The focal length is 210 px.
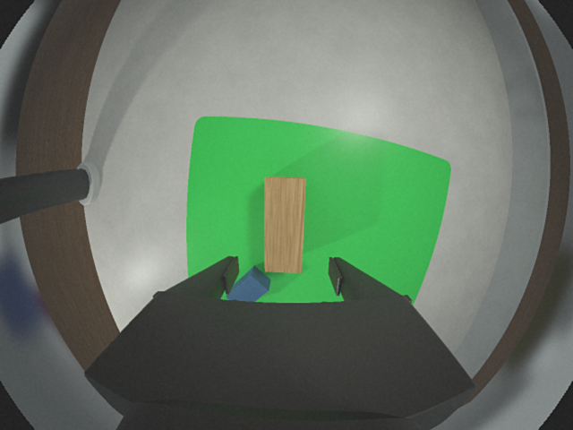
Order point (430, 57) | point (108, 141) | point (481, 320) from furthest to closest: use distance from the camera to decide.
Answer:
point (481, 320) > point (108, 141) > point (430, 57)

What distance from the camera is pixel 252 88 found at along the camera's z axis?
0.257m

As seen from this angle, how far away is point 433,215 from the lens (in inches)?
11.24

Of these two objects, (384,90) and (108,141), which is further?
(108,141)

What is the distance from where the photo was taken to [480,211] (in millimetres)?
280

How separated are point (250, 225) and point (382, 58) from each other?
1.121 ft

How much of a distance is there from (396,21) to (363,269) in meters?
0.454

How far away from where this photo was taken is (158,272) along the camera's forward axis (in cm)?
32.4

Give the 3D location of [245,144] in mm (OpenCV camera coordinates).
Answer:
(-57, -99, 274)

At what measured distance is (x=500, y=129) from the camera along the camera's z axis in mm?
241

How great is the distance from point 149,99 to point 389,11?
46.6 centimetres

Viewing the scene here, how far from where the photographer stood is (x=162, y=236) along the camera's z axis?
0.308 meters

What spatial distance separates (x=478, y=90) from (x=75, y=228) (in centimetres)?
258.2

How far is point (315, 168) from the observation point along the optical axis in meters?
0.279

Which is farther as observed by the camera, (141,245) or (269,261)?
(141,245)

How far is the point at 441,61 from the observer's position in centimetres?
22.5

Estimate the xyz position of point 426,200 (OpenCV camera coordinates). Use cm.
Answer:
(22.8, -2.4, 28.1)
